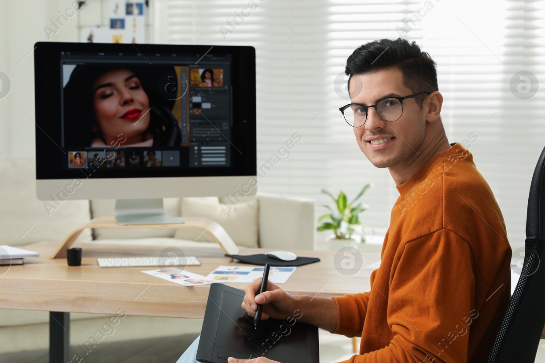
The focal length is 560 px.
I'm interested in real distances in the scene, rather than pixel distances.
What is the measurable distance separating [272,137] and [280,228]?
937mm

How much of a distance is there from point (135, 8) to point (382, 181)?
6.71ft

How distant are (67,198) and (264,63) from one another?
2279 millimetres

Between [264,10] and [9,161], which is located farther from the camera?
[264,10]

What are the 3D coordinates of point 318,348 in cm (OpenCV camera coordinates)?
(10, 35, 119)

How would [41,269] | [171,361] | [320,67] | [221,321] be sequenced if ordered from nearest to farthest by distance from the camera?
[221,321] → [41,269] → [171,361] → [320,67]

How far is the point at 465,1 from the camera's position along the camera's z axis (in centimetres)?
352

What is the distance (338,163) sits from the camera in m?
3.74

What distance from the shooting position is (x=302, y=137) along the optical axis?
3.77 metres

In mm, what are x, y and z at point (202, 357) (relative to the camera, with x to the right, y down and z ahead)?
(-137, 347, 1100)

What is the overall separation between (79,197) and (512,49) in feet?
9.40

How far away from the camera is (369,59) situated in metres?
1.14

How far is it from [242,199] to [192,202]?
1.05 feet

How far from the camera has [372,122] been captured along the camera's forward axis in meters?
1.13

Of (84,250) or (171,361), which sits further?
(171,361)

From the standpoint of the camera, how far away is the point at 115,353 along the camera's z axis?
9.30 ft

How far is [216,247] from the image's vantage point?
2.05 meters

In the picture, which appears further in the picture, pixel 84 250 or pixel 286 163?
pixel 286 163

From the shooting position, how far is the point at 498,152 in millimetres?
3517

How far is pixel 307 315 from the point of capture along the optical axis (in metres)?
1.30

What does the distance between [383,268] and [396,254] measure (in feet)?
0.22

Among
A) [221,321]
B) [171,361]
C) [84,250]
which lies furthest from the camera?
[171,361]

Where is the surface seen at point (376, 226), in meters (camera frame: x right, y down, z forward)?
(0.68, 0.29, 3.69)
